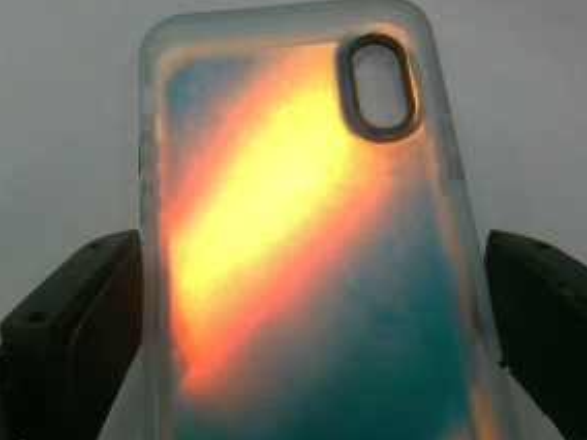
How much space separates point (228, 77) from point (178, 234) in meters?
0.039

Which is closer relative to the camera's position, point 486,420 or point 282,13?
point 486,420

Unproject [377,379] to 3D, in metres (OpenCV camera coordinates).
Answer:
(0.015, 0.030, 0.083)

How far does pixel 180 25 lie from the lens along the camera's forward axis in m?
0.106

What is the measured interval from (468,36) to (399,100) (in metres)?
0.048

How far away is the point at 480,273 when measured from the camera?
90 millimetres

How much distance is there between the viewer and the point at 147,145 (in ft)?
0.320

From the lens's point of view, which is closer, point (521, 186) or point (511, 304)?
point (511, 304)

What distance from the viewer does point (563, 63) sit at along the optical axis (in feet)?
0.429

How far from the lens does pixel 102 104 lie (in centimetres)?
12.0

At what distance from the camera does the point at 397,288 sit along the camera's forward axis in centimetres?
8.8

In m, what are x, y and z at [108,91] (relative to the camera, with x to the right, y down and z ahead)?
(-0.051, -0.035, 0.121)

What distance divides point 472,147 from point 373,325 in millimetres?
61

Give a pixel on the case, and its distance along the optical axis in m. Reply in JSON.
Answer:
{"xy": [296, 281], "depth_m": 0.088}

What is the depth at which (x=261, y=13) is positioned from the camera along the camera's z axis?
0.108 metres

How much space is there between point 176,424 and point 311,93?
7.4 cm

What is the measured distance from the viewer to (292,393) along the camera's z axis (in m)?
0.082

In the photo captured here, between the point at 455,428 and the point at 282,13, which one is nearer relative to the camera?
the point at 455,428
